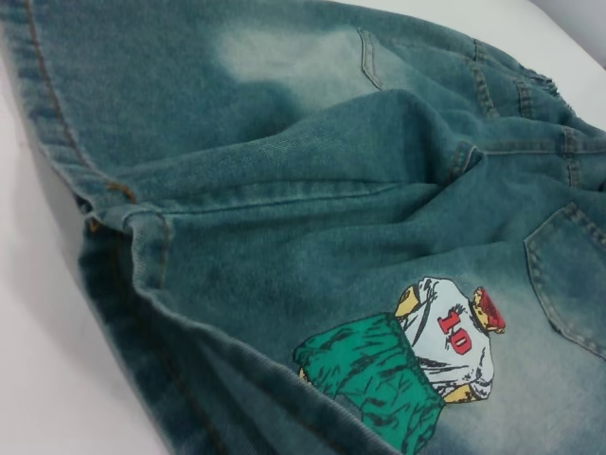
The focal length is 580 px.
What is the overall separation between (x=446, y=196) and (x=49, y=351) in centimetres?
22.1

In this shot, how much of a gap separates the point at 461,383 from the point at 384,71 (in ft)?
0.800

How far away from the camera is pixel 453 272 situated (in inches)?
11.52

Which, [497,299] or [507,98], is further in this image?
[507,98]

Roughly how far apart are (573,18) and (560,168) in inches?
21.26

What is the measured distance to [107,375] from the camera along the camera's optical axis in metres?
0.188

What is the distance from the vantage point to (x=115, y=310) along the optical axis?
7.98 inches

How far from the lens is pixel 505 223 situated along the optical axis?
0.373m

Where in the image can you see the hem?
[124, 275]

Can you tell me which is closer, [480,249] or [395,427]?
[395,427]

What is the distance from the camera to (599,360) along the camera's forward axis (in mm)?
326

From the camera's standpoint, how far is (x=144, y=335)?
202 millimetres

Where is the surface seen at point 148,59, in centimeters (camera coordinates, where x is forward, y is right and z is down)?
(30.6, -7.8, -9.0)

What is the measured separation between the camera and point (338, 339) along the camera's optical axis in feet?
0.777

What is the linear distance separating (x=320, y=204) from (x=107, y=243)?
4.33 inches

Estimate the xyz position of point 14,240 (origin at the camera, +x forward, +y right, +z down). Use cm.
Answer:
(20.3, -9.8, 0.3)

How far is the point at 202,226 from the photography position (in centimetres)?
23.2

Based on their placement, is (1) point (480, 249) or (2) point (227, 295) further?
(1) point (480, 249)
